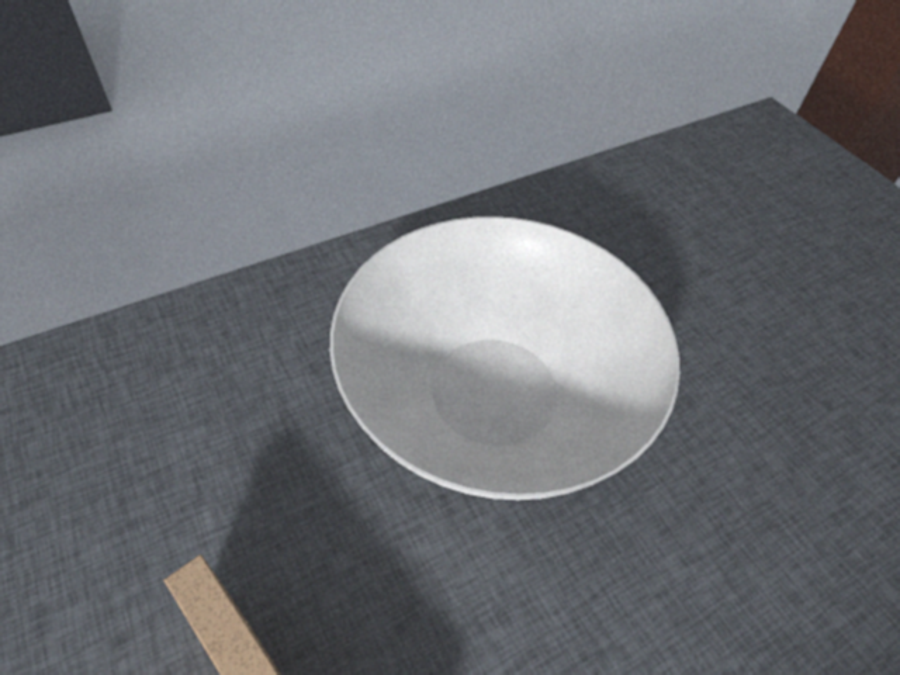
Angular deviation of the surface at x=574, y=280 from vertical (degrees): 42
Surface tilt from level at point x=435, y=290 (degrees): 41
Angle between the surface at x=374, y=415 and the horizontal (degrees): 48
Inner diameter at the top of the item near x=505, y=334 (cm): 22.5
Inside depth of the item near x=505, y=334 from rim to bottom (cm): 6.6
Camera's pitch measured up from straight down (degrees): 38
